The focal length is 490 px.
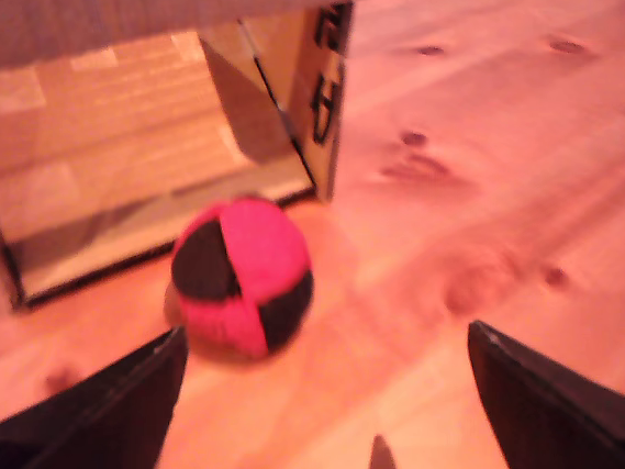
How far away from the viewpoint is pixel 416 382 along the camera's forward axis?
190 mm

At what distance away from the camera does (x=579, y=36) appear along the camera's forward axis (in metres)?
0.381

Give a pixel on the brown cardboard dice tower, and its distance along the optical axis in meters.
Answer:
[118, 7], 0.135 meters

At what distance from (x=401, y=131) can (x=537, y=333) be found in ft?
0.455

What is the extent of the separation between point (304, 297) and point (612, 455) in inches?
4.58

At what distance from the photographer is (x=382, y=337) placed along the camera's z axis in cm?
20.2

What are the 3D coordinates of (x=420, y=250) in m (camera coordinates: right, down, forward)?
(0.050, 0.008, 0.233)

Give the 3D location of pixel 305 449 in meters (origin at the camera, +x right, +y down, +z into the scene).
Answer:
(-0.002, 0.074, 0.172)

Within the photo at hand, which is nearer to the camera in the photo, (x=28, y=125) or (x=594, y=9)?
(x=28, y=125)

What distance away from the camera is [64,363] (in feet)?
0.612

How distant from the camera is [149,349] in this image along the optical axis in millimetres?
113

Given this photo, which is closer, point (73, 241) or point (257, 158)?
point (73, 241)

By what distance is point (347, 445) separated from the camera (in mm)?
174

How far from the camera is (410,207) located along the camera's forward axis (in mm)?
251

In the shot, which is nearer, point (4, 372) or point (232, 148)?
point (4, 372)

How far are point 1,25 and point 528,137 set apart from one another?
10.53 inches

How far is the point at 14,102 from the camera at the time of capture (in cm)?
20.3

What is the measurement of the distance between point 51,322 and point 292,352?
0.097 m
